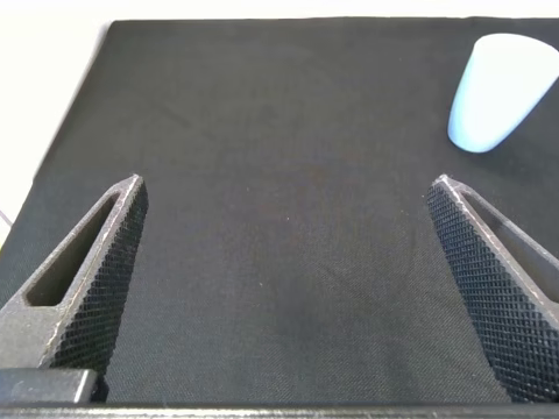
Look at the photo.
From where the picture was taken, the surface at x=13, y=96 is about 391 millimetres away.
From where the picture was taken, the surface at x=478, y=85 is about 363 millimetres away.
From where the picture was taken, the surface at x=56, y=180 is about 372 millimetres away.
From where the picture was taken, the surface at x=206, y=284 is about 308 millimetres away.
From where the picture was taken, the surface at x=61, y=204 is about 353 millimetres away.
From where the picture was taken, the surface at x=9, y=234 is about 329 millimetres away.
